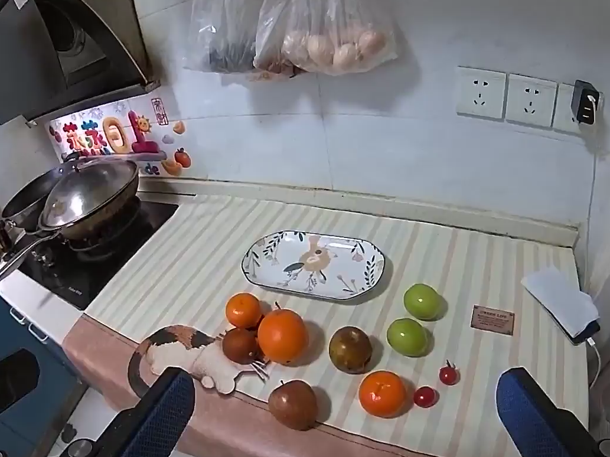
Q1. At the same range, which of the brown fruit at column 293, row 402 or the oval plate at column 254, row 267 would return fewer points to a depth camera?
Options: the brown fruit | the oval plate
A1. the brown fruit

Q2. The left gripper takes the brown fruit at column 293, row 402 and the right gripper takes the oval plate at column 254, row 267, both held across their width. Which gripper is opened further, right arm or left arm?
Options: right arm | left arm
A2. right arm

